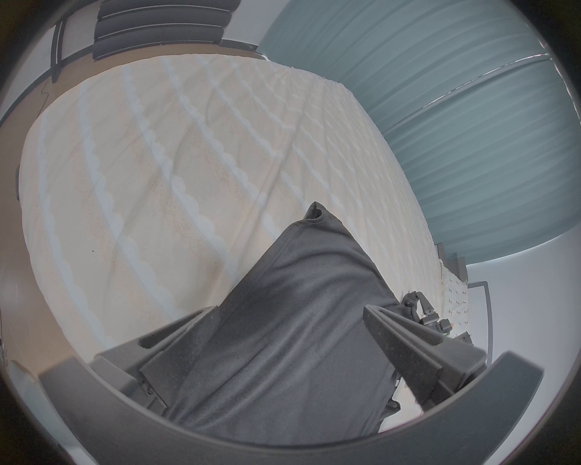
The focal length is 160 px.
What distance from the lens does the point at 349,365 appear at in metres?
0.217

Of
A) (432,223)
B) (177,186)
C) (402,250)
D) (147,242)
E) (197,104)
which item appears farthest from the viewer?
(432,223)

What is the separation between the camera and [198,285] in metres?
0.140

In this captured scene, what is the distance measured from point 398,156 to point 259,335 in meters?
1.598

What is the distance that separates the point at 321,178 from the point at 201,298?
10.96 inches

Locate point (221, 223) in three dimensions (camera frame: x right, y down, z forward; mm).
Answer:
(-78, -10, 170)

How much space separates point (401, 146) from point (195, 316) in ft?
5.311

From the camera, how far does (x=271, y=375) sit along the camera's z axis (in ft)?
0.481

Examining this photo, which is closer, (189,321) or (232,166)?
(189,321)

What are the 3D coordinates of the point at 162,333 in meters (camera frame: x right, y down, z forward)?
(-0.059, 0.047, 0.053)

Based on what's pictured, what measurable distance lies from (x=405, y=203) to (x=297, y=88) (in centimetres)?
69.0

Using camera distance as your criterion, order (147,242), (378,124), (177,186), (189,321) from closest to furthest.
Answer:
(189,321) → (147,242) → (177,186) → (378,124)

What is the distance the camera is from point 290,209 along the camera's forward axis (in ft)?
0.755

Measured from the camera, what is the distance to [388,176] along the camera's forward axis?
0.608 meters

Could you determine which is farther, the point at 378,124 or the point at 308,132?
the point at 378,124

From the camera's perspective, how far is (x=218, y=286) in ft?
0.495

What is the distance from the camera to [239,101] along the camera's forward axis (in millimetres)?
235

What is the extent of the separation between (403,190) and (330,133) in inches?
24.03

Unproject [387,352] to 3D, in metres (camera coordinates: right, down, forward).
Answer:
(0.051, 0.062, 0.061)

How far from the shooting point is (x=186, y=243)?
14.4cm

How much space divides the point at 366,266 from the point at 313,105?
468 millimetres

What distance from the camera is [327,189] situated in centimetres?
29.8
